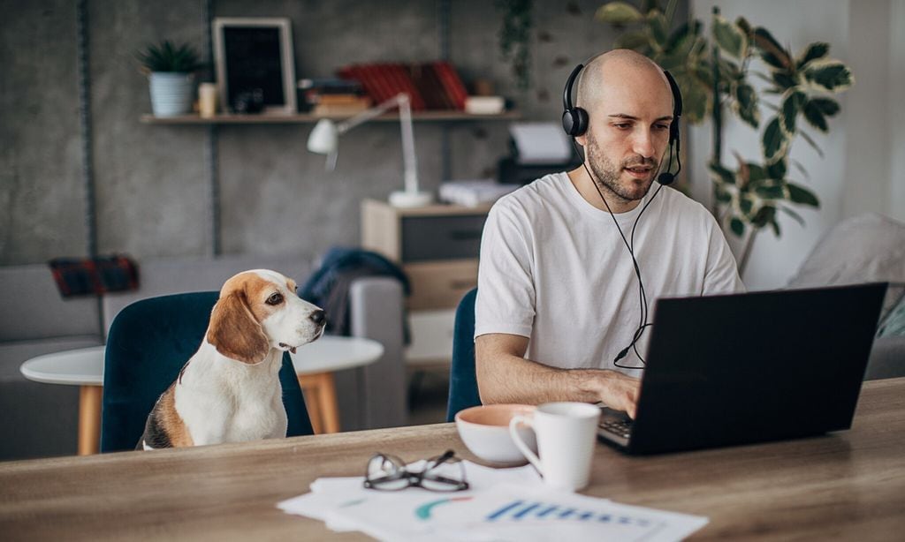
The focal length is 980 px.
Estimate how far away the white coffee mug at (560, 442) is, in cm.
110.4
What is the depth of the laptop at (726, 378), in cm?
123.0
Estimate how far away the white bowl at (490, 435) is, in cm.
119.9
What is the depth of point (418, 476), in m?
1.163
